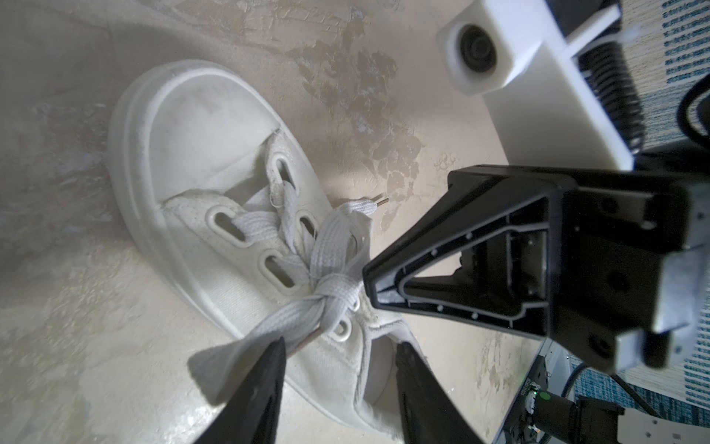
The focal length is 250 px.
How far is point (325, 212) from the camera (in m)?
0.144
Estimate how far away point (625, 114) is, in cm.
9.6
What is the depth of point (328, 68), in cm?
21.6
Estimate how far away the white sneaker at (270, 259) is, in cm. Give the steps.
Physical span ≈ 18.9 cm
Edges: (184, 61), (342, 423)
Span in the image = sqrt((342 - 184)^2 + (423 - 61)^2) = 395 px
Distance = focal length * physical span / span in the image = 250 * 18.9 / 395 = 12.0 cm
